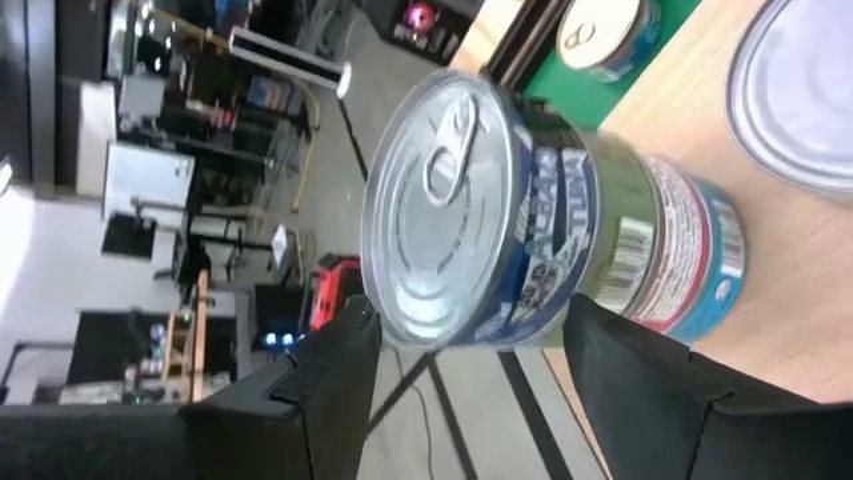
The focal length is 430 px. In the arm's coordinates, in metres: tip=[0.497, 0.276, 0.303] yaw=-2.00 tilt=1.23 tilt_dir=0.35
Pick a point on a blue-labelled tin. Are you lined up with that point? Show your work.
Blue-labelled tin: at (465, 219)
Going straight down, the gripper lands at: (488, 321)
Error right in the image ≈ 0.002 m
Error up in the image ≈ 0.027 m
Image right, in the arm's axes = (cos(yaw), sin(yaw)) = (cos(-2.00), sin(-2.00)) = (-0.416, -0.909)
Image up, in the arm's axes = (-sin(yaw), cos(yaw)) = (0.909, -0.416)
Move = error right × image right + error up × image up = 0.002 × (-0.416, -0.909) + 0.027 × (0.909, -0.416) = (0.024, -0.013) m
Goal = tip + move = (0.497, 0.276) + (0.024, -0.013) = (0.521, 0.263) m
Length of the move = √(0.024² + (-0.013)²) = 0.027 m
Lined up (within 0.02 m)? 0.027 ≥ 0.02, so no
